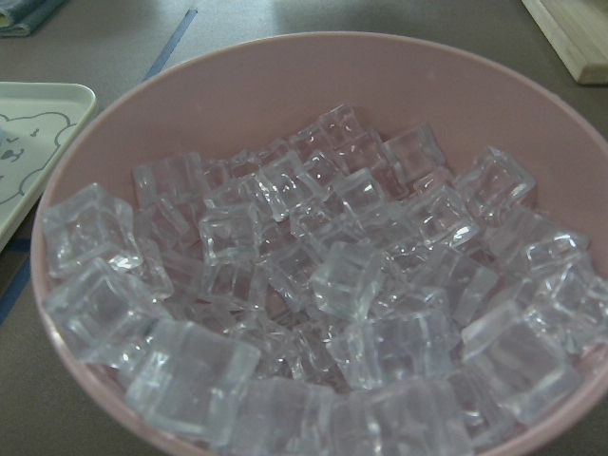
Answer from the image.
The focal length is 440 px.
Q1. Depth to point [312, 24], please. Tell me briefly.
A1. From the viewpoint of this photo, point [312, 24] is 44.0 cm away.

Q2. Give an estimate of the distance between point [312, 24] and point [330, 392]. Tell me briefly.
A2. The 3D distance between point [312, 24] and point [330, 392] comes to 40.6 cm.

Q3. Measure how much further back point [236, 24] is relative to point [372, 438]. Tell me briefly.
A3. The difference in camera distance, point [236, 24] minus point [372, 438], is 33.7 cm.

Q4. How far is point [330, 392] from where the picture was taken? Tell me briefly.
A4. Relative to the camera, point [330, 392] sits at a depth of 12.0 cm.

